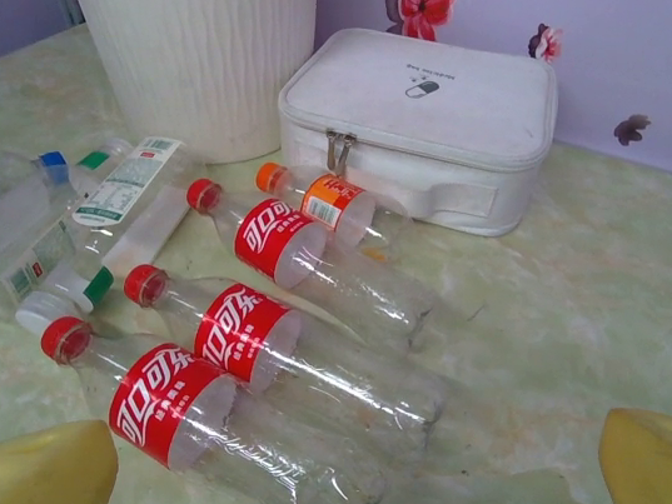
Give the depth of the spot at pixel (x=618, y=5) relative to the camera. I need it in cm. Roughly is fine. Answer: Close to 50 cm.
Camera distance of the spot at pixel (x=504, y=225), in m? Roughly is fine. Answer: Depth: 0.46 m.
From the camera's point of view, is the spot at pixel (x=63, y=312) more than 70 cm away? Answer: No.
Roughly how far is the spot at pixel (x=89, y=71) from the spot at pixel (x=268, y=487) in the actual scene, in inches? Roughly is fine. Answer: roughly 25 in
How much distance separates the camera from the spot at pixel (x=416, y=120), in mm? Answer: About 440 mm from the camera.
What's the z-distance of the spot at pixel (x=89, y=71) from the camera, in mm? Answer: The camera is 682 mm from the spot at pixel (x=89, y=71).
